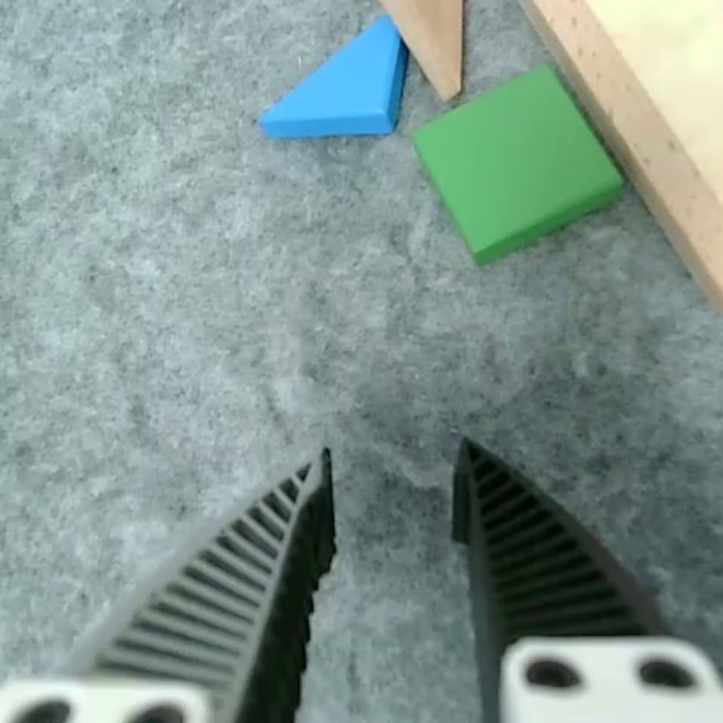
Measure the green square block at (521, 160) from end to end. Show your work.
Physical size: about 3.3 cm
Edge pixels: (445, 201), (588, 126)
Size in the image = sqrt((588 - 445)^2 + (201 - 126)^2) = 161 px
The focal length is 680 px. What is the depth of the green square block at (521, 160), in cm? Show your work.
Distance from the camera = focal length * physical size / size in the image = 680 * 3.3 / 161 = 13.9 cm
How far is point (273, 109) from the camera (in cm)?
16.6
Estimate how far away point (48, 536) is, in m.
0.16
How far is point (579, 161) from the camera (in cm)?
14.1
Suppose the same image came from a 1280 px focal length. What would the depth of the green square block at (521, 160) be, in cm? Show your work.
Distance from the camera = focal length * physical size / size in the image = 1280 * 3.3 / 161 = 26.2 cm
